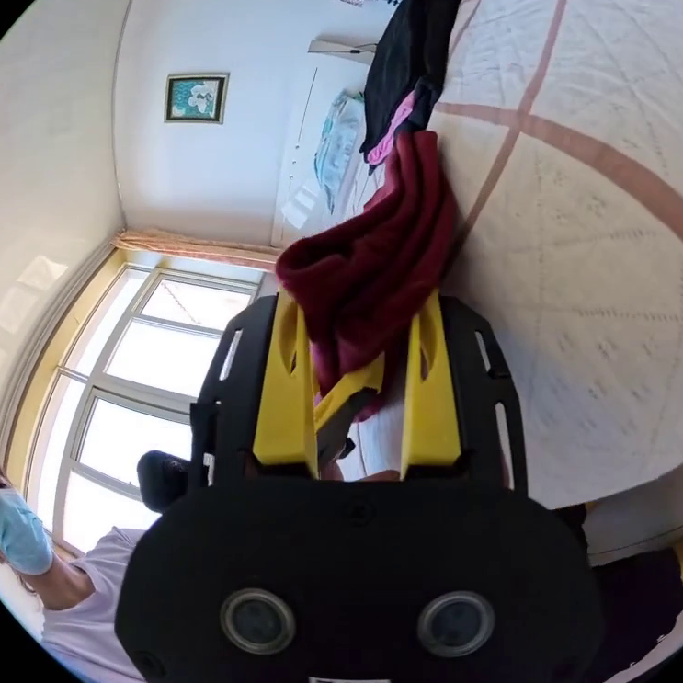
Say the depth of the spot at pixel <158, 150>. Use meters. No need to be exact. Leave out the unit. 1.5
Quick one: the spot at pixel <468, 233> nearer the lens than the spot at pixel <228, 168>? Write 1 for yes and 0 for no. 1
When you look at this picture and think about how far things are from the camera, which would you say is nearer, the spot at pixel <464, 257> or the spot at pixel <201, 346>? spot at pixel <464, 257>
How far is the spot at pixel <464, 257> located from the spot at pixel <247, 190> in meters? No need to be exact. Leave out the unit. 2.3
